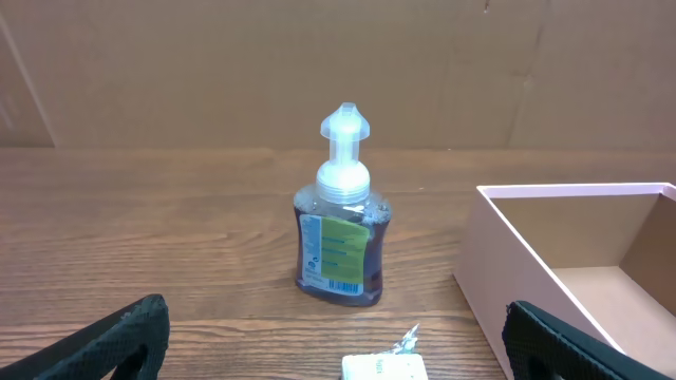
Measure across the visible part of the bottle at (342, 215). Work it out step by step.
Physical span ≈ 17.4 cm
Endpoints: (342, 103), (342, 304)
Apparent span = 304 - 103 = 201 px
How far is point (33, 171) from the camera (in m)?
0.512
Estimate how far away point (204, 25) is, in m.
0.503
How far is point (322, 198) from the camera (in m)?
0.264
